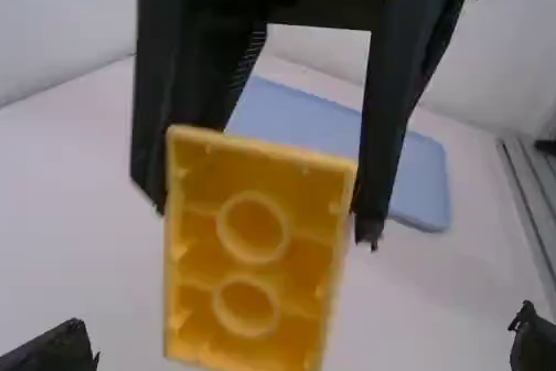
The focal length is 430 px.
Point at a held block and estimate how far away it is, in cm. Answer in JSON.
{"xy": [252, 258], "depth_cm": 7.9}
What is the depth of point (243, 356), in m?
0.086
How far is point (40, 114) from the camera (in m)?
0.523
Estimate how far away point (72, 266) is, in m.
0.351
